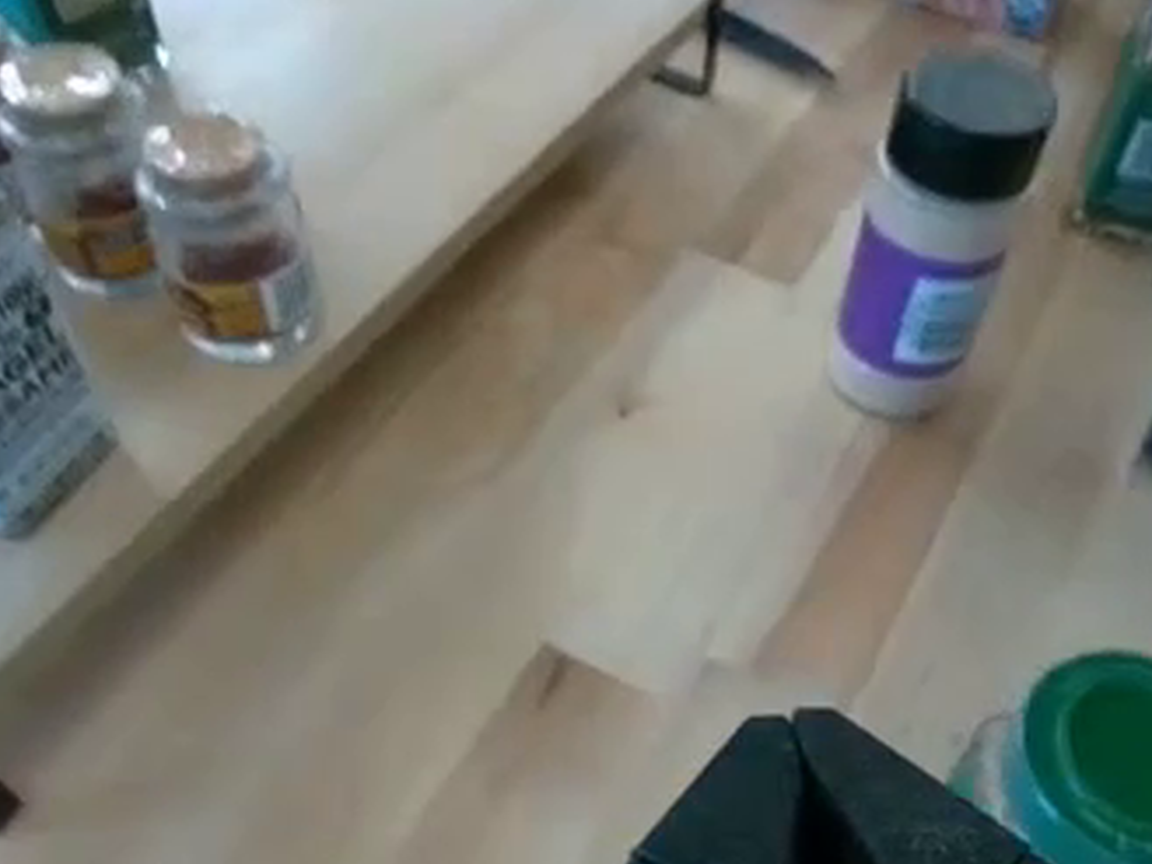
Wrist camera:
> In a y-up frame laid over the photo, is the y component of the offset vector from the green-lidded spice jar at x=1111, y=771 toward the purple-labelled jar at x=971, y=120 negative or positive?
Positive
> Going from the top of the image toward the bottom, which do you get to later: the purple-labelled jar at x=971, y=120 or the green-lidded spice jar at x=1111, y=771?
The green-lidded spice jar
